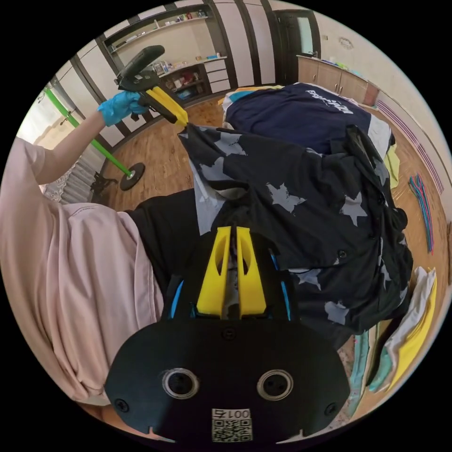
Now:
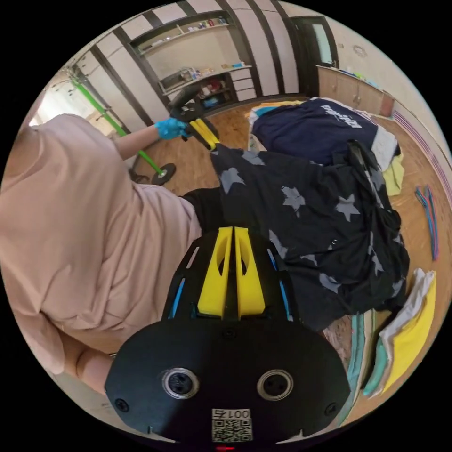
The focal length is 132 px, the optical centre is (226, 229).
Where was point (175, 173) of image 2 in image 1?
[144, 173]
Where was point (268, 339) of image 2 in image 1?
on the gripper
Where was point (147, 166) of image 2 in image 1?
[115, 169]
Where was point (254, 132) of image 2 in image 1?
[228, 119]
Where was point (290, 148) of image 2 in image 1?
[274, 134]
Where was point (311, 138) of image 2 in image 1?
[299, 122]
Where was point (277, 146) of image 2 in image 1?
[258, 132]
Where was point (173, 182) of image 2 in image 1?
[142, 184]
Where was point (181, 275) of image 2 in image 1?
on the gripper
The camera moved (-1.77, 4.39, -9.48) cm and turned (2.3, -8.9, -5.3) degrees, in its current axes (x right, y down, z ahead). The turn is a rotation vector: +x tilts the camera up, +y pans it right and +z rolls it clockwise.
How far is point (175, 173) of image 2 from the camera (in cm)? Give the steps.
In image 1: (144, 173)
Lens distortion: too large to triangulate
Depth by eye ≈ 144.9 cm
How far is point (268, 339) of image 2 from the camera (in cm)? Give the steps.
In image 1: it moves with the camera, so can't triangulate
Depth by eye ≈ 4.1 cm
